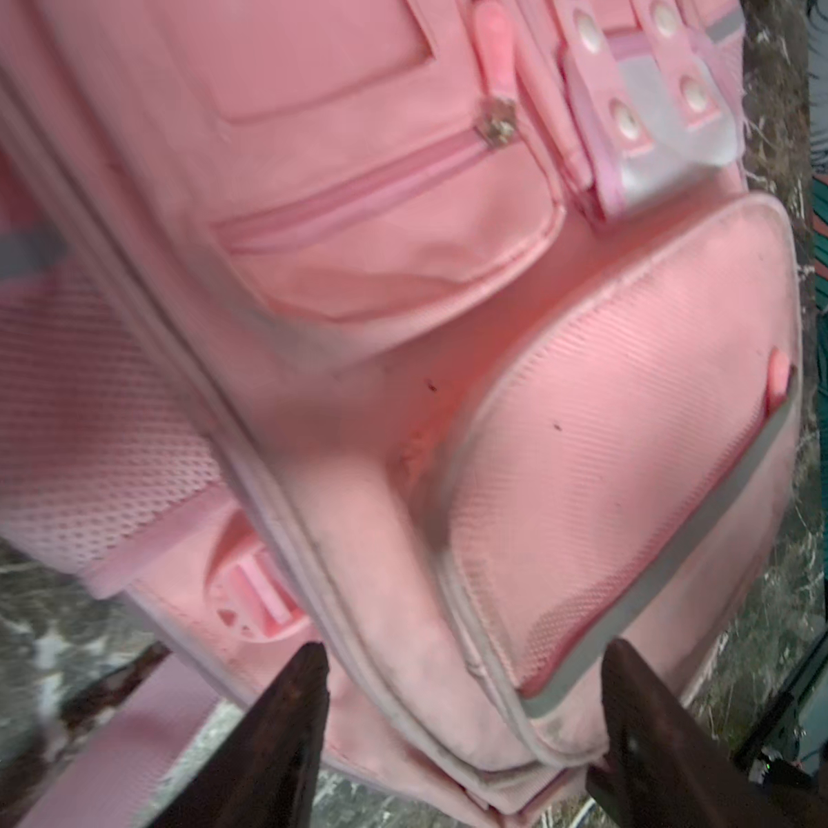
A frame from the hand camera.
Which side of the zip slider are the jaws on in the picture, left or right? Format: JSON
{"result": "left"}
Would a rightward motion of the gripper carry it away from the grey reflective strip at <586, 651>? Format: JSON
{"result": false}
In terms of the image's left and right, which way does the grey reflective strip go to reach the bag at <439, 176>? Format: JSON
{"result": "left"}
